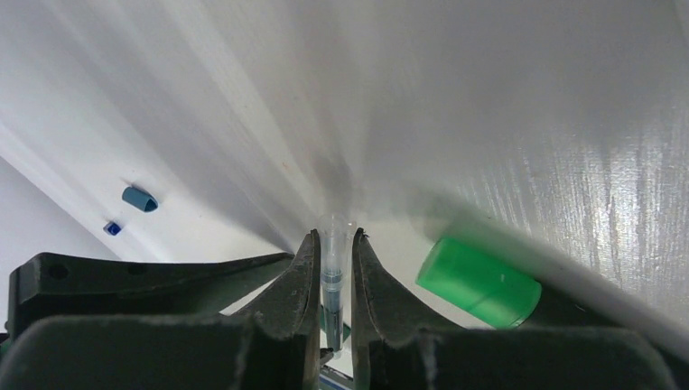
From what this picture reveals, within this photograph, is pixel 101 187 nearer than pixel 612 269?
No

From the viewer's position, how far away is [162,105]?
17.8 centimetres

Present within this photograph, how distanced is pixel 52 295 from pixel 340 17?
0.16 meters

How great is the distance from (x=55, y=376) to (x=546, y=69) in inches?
3.46

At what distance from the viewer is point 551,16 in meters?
0.07

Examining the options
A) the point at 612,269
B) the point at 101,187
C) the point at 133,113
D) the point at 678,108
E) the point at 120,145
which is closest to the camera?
the point at 678,108

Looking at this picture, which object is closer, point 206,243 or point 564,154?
point 564,154

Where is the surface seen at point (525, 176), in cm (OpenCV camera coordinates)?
(4.6, -0.5, 9.9)

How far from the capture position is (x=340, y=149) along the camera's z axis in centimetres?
13.2

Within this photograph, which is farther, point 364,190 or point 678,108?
point 364,190

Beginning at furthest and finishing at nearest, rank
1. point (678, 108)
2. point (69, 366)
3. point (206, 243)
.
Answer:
point (206, 243) > point (678, 108) > point (69, 366)

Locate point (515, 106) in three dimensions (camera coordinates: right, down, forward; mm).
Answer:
(38, -20, 86)

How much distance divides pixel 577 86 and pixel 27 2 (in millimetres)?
227

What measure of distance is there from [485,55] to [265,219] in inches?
6.11

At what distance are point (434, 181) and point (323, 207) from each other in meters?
0.06

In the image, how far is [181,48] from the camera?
0.454 ft

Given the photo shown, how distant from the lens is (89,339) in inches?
1.30

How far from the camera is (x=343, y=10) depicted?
0.301ft

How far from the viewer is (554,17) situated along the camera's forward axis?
0.229ft

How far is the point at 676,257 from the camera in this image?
0.09m

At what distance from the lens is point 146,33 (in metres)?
0.14

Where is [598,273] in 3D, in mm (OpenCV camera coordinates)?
(72, 22, 109)

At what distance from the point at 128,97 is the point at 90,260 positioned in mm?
81
